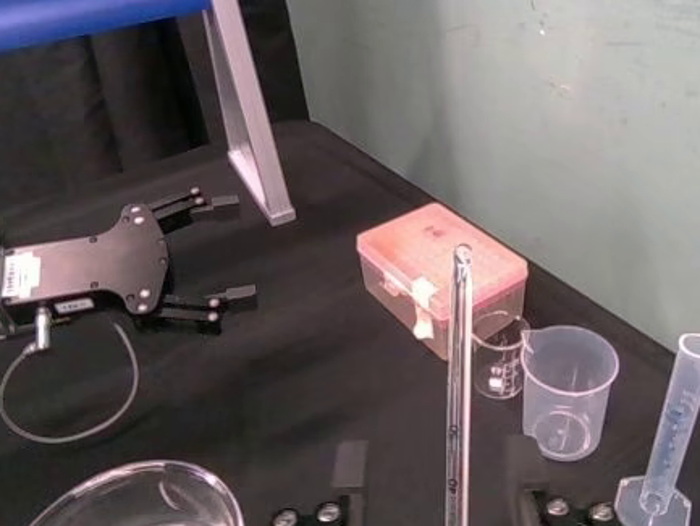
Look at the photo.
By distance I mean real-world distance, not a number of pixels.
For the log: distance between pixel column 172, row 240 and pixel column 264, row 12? 42.5 cm
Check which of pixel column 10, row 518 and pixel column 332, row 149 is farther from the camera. pixel column 332, row 149
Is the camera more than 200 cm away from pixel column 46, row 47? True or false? false
